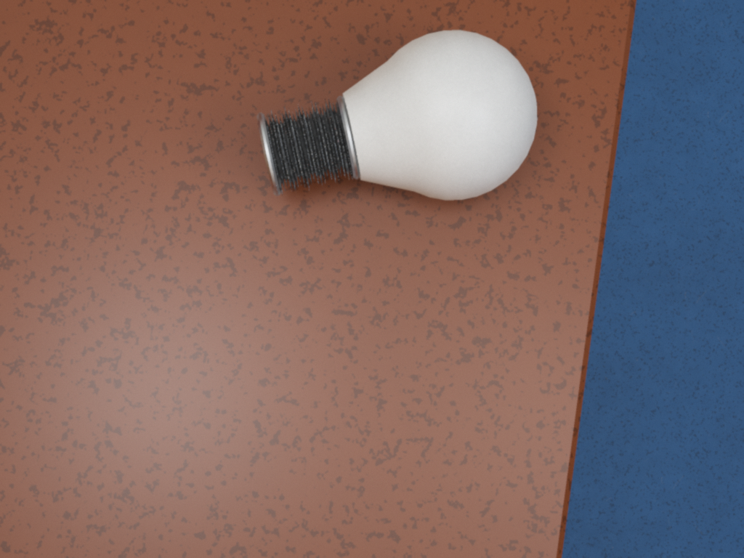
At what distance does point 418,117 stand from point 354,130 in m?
0.020

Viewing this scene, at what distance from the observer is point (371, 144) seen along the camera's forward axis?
0.380m

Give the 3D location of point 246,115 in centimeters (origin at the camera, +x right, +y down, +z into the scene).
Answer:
(-3.9, -5.2, 42.0)

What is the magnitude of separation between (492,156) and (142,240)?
0.376ft

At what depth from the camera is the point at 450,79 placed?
372mm

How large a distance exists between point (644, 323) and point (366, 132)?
91.4 cm

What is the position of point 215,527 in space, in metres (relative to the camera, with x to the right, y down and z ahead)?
(-0.048, 0.076, 0.406)

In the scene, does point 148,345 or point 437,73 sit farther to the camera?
point 148,345

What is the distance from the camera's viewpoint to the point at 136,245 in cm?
41.6

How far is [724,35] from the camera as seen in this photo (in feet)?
4.211

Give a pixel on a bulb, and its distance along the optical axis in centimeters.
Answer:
(416, 123), 37.4 centimeters

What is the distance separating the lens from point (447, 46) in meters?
0.378

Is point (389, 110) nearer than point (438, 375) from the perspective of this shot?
Yes

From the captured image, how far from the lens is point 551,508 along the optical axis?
40.8 cm

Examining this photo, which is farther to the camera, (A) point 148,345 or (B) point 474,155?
(A) point 148,345

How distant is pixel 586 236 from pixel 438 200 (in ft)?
0.156

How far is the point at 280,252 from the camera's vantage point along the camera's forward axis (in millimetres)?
416

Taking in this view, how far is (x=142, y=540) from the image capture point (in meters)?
0.406
